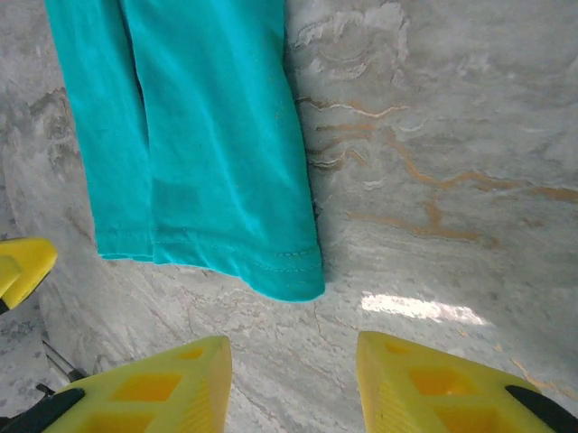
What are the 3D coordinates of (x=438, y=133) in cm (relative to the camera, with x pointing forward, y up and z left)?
(9.7, 2.3, -4.1)

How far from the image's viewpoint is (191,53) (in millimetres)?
151

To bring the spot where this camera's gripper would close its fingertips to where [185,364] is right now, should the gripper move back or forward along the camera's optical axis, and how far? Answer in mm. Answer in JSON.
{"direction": "back", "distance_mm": 19}

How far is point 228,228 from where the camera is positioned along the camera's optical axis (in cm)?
16.1

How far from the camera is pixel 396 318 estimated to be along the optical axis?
119 millimetres

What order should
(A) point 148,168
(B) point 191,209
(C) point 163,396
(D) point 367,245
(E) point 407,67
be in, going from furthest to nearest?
(A) point 148,168 > (B) point 191,209 > (D) point 367,245 > (E) point 407,67 > (C) point 163,396

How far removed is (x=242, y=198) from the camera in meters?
0.141

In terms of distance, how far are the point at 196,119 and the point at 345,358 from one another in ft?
0.397

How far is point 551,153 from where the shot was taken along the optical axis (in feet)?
0.265

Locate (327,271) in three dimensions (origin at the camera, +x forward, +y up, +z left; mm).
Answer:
(136, -21, -14)

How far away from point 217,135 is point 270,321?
0.089 m

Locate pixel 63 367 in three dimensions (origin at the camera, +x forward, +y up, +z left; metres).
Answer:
(0.577, -0.250, 0.375)

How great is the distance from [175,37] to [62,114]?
0.209 m

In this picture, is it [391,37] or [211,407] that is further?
[391,37]

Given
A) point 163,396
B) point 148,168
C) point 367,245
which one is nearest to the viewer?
point 163,396

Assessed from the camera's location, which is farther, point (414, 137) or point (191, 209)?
point (191, 209)

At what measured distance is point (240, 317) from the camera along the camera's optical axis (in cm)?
18.4

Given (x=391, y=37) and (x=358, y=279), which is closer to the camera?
(x=391, y=37)

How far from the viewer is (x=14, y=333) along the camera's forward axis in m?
0.640

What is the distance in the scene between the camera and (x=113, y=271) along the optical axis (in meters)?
0.305

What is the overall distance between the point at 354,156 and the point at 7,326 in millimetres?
773

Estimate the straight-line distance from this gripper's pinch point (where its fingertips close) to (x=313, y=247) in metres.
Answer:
0.044

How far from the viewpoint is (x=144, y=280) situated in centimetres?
26.3

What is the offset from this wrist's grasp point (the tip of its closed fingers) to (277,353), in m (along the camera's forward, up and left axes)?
(0.076, -0.030, 0.007)

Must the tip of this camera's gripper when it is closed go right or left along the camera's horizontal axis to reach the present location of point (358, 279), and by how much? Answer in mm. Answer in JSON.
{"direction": "right", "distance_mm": 24}

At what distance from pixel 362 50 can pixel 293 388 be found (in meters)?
0.146

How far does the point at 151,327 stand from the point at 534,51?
0.282 m
